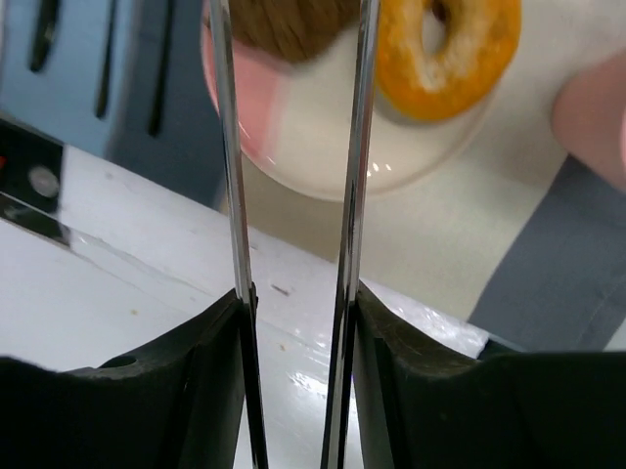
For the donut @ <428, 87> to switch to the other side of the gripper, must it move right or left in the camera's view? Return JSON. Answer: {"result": "left"}
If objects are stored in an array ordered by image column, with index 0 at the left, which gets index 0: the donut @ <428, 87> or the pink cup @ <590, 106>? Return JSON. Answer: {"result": "the donut"}
